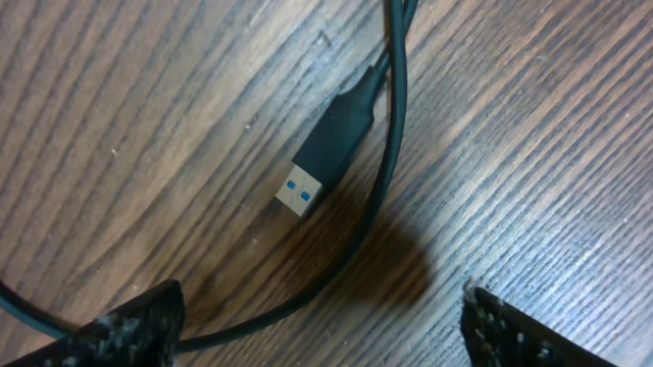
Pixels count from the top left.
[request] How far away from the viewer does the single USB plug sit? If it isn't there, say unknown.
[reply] Approx. 107mm.
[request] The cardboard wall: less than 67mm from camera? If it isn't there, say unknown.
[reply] unknown
